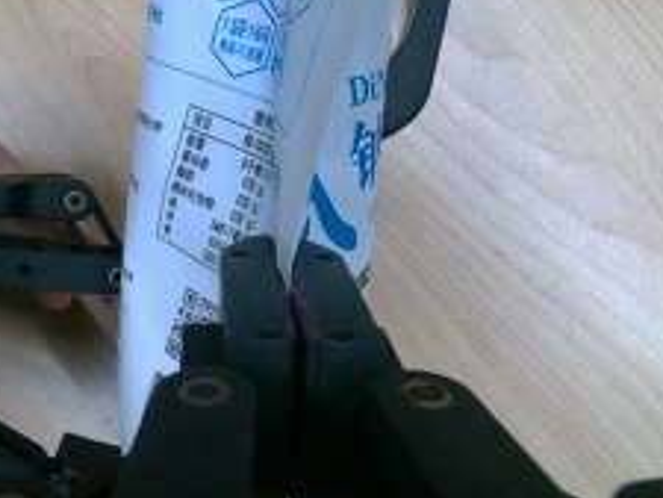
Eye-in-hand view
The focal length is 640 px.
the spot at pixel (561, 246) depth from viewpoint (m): 0.26
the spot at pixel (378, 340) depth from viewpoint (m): 0.08
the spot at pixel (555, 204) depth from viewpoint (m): 0.26
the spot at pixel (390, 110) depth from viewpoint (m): 0.17
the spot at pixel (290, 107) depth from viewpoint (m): 0.10
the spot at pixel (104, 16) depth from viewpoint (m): 0.24
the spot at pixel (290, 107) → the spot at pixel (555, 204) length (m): 0.18
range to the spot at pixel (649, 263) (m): 0.27
